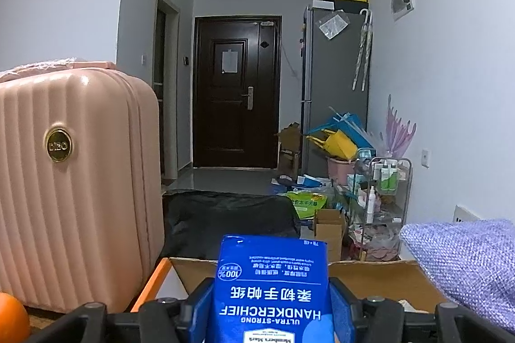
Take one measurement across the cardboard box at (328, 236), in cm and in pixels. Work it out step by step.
True size ≈ 17.1 cm
Edges: (314, 236), (343, 236)
Size in pixels = 343 - 314 = 29 px
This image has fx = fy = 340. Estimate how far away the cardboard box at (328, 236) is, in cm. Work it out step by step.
Depth = focal length * true size / size in pixels = 340 * 17.1 / 29 = 200.5 cm
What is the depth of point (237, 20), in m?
4.007
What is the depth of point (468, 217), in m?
1.156
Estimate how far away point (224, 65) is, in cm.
421.2
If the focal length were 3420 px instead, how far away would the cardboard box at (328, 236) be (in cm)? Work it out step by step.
Depth = focal length * true size / size in pixels = 3420 * 17.1 / 29 = 2016.6 cm
